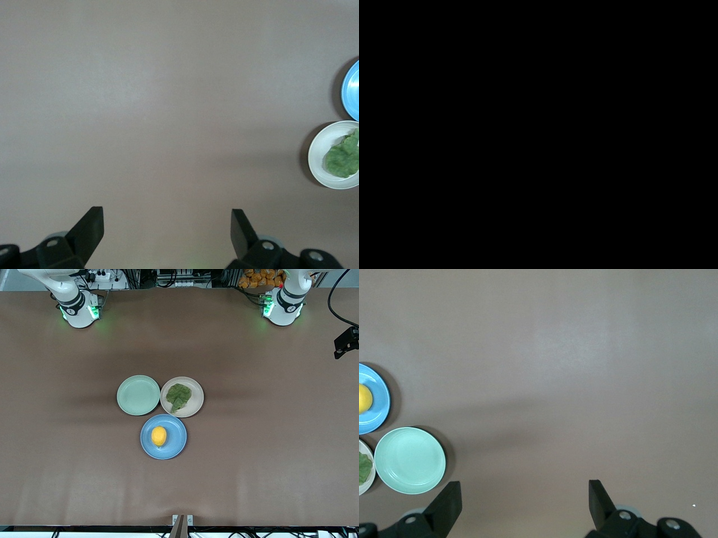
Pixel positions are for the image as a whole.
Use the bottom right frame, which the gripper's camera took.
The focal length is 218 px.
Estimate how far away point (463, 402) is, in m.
0.597
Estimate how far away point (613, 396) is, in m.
0.597
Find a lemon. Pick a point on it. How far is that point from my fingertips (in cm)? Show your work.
Where the fingertips would meet: at (525, 483), depth: about 16.4 cm
Lemon: at (363, 398), depth: about 54.5 cm
Ahead = object depth - fingertip depth = 54.5 - 16.4 = 38.1 cm
Right of the fingertips: about -43.6 cm
Down from the fingertips: about -7.6 cm
Distance = sqrt(ahead^2 + right^2 + down^2) = sqrt(38.1^2 + (-43.6)^2 + (-7.6)^2) = 58.4 cm
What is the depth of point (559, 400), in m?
0.598
